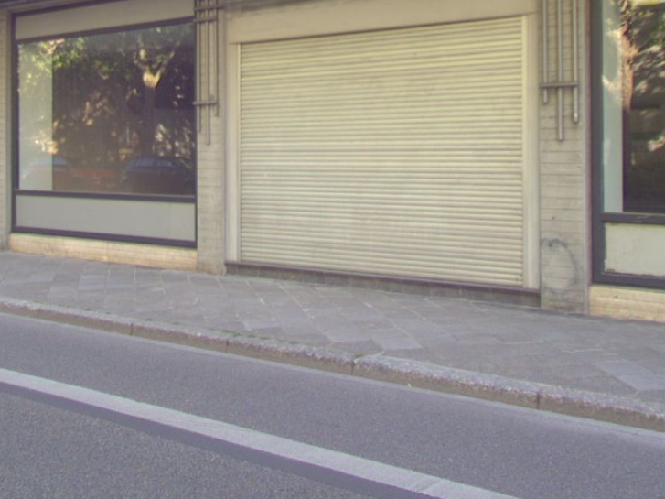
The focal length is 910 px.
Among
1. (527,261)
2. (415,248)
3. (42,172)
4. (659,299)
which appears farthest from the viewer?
(42,172)

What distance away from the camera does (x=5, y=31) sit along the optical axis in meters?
12.3

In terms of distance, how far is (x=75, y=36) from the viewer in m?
11.6

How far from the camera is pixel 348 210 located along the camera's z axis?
9601 mm

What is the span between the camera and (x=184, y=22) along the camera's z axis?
34.7 ft

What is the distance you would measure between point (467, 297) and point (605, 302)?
121 centimetres

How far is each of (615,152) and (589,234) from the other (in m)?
0.82

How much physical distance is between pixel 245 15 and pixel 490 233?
359 centimetres

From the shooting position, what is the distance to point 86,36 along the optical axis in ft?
37.9

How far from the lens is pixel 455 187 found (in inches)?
353

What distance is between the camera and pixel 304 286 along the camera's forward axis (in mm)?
9817

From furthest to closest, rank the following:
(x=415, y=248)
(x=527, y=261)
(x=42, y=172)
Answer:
1. (x=42, y=172)
2. (x=415, y=248)
3. (x=527, y=261)

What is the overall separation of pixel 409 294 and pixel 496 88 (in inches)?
82.5

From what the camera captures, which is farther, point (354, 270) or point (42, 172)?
point (42, 172)

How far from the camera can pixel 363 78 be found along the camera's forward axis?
30.8 ft

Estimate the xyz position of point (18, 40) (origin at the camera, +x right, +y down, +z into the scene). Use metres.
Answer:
(-4.41, -2.84, 12.22)

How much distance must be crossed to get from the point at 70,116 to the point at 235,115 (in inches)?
369

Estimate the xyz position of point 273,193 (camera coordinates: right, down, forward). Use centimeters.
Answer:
(-66, -60, 1013)

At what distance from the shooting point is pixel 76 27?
1155 cm

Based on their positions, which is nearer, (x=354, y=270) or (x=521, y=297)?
(x=521, y=297)

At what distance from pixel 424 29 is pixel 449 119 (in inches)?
35.4

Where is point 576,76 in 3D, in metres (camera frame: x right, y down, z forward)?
(2.07, -1.46, 8.16)

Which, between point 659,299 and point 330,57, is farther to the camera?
point 330,57
